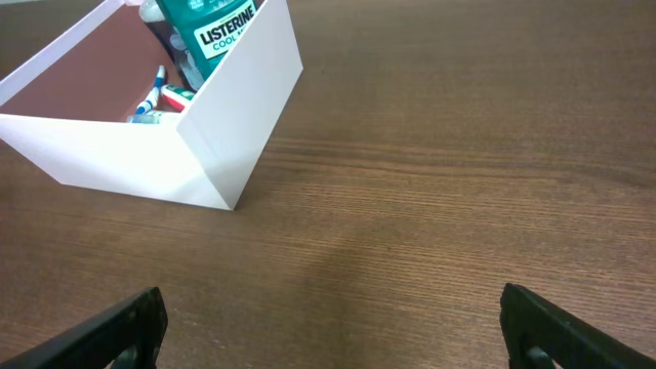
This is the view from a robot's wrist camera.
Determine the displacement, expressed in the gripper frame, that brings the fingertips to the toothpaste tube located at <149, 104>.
17.7 centimeters to the left / 0.6 centimeters up / 26.0 centimeters forward

